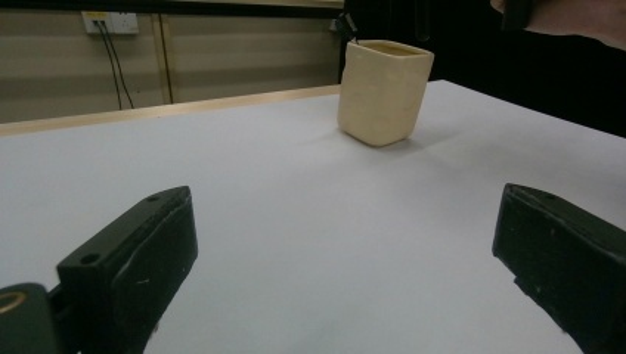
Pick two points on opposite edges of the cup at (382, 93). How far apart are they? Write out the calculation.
True span ≈ 9.6 cm
Endpoints: (341, 83), (419, 103)
Span in the image = √((419 − 341)² + (103 − 83)²) = 81 px
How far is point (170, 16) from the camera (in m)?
1.30
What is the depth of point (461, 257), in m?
0.24
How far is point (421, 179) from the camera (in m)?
0.34
